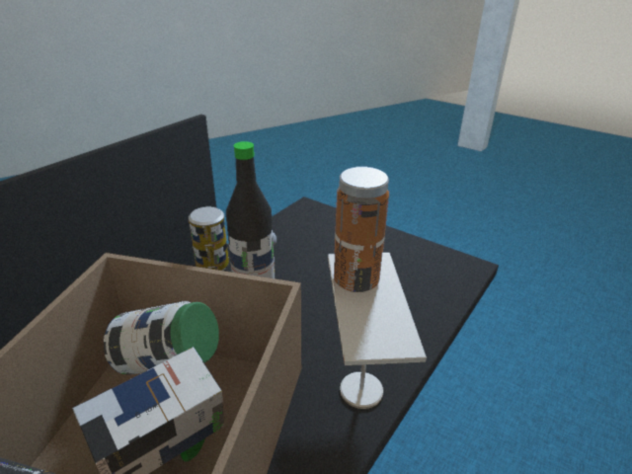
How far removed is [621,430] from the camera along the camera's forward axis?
5.314 ft

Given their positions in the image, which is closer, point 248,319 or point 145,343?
point 145,343

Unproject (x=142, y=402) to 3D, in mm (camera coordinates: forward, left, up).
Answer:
(465, 173, -165)

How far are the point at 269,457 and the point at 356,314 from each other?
0.214m

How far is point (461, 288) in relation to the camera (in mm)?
901

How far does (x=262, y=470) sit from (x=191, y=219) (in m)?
0.475

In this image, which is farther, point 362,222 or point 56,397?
point 56,397

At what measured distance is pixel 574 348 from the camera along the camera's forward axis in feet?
6.378

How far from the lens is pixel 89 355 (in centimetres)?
67.3

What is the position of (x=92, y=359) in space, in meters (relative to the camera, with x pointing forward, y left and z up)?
(0.681, 0.327, -0.180)

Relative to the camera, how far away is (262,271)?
798mm

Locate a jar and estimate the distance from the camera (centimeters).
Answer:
(360, 228), 54.6 centimeters

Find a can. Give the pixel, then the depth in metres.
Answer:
(208, 238), 0.879 metres

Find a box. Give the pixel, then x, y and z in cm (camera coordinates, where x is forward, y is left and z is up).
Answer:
[152, 416], at (45.6, 16.0, -17.6)

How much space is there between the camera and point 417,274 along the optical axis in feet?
3.082

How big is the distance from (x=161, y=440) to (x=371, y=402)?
1.021 ft

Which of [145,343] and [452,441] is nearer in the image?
[145,343]

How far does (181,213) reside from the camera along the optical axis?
1.364 meters

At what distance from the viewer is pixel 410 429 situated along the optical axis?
5.291ft

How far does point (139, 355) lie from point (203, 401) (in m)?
0.123
